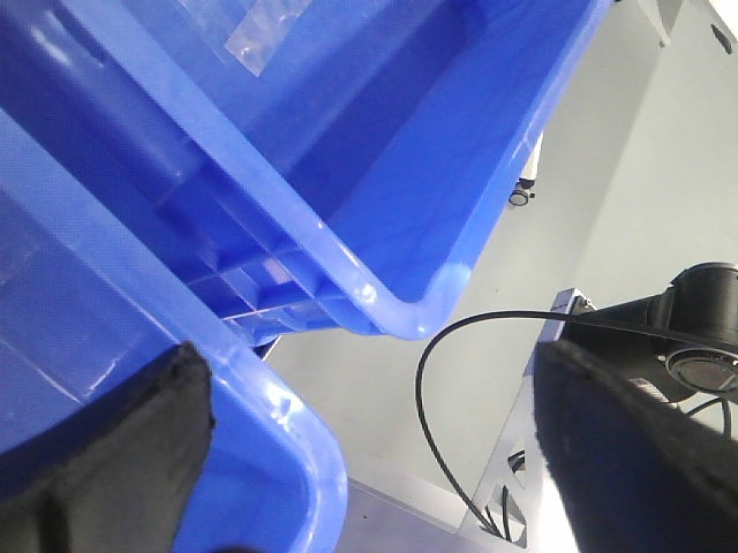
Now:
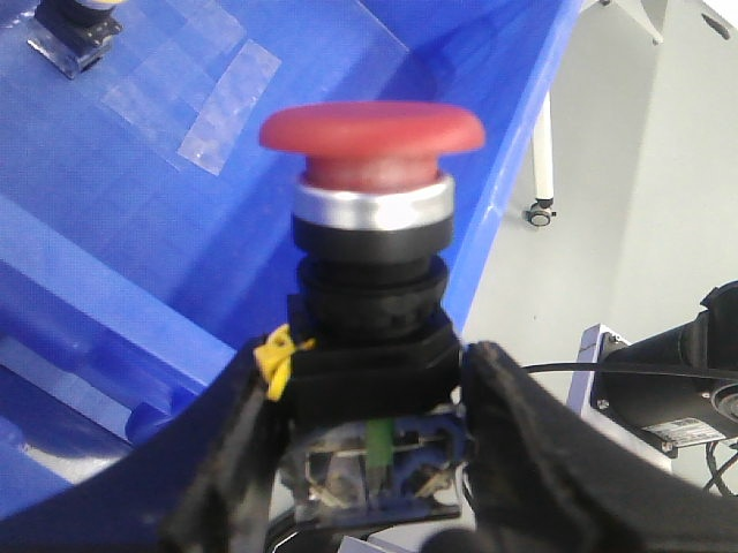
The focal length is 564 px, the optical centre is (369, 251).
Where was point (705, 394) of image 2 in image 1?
[660, 357]
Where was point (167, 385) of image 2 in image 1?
[219, 243]
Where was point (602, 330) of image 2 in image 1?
[575, 293]
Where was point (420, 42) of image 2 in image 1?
out of view
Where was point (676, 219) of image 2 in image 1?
[643, 221]
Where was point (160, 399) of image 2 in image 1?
[211, 255]
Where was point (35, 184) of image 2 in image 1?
hidden
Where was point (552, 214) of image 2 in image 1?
[531, 196]
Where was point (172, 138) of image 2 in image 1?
[221, 31]
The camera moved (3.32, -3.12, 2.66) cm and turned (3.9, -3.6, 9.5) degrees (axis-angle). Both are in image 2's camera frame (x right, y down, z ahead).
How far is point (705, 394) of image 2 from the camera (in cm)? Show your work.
Match in image 1: (660, 357)
Lens distortion: small
Without the rotation = (660, 357) rotated by (-3.9, 3.6, -9.5) degrees = (728, 346)
Parallax in y = 346 − 394 = -48 px
Pixels from centre = 346 − 251 = 95 px
Depth = (focal length × move down − pixels from centre × move ahead) ÷ parallax = (564 × (-3.12) − 95 × 2.66) ÷ (-48) = (-1759.68 − 252.7) ÷ (-48) = -2012.38 ÷ (-48) = 41.9 cm
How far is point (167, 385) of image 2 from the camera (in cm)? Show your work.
Match in image 1: (219, 243)
Lens distortion: small
Without the rotation = (219, 243) rotated by (-3.9, 3.6, -9.5) degrees = (260, 303)
Parallax in x = 260 − 167 = 93 px
Pixels from centre = 260 − 369 = -109 px
Depth = (focal length × move right − pixels from centre × move ahead) ÷ parallax = (564 × 3.32 − (-109) × 2.66) ÷ 93 = (1872.48 − (-289.94)) ÷ 93 = 2162.42 ÷ 93 = 23.3 cm
